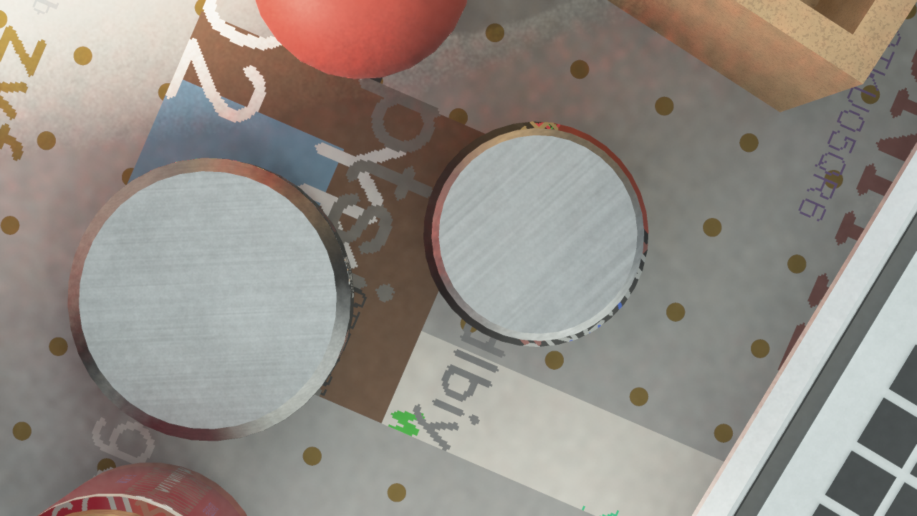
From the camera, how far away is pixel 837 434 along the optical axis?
0.813 metres

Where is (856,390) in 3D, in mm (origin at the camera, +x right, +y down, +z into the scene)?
(122, 41, 813)

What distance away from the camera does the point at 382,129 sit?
824 mm

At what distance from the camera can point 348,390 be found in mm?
825

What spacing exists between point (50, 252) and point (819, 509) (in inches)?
9.88

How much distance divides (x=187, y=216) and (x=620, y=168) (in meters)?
0.142

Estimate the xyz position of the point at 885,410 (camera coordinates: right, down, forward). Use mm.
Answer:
(131, 47, 812)

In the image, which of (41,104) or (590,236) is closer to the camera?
(590,236)

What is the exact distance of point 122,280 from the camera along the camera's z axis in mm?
790

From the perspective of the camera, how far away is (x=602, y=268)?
722mm

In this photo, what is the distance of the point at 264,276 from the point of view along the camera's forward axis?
790mm

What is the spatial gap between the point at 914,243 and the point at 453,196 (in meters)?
0.130

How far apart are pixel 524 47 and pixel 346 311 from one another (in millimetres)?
103

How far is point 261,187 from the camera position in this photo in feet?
2.589

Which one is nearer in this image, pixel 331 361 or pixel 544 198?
pixel 544 198

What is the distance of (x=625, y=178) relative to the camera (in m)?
0.723

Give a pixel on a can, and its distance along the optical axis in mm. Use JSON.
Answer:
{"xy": [210, 299], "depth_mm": 790}
